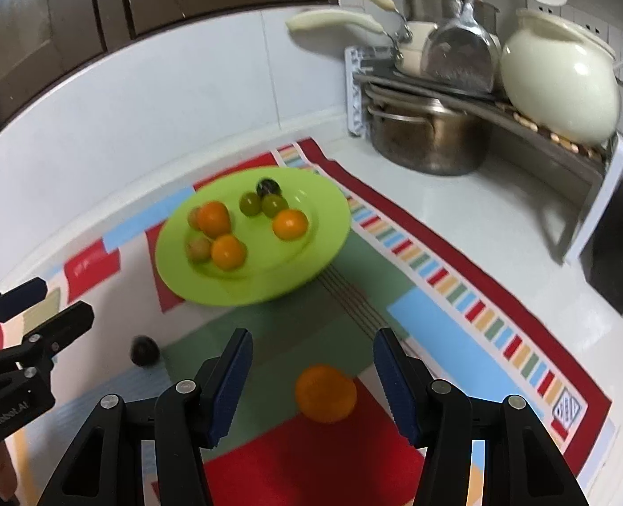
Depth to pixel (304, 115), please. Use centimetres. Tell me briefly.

From where the picture was taken, pixel (304, 115) is about 41.4 cm away.

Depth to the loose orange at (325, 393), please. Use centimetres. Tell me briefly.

From where the picture was taken, the loose orange at (325, 393) is about 14.9 cm away.

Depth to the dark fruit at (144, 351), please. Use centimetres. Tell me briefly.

From where the picture was taken, the dark fruit at (144, 351) is about 19.1 cm away.

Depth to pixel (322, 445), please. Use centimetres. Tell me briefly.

From where the picture was taken, pixel (322, 445) is about 15.3 cm away.

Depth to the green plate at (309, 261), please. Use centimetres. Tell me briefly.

From where the picture was taken, the green plate at (309, 261) is about 24.9 cm away.

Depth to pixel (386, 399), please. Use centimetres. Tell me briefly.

From where the picture was taken, pixel (386, 399) is about 17.1 cm away.

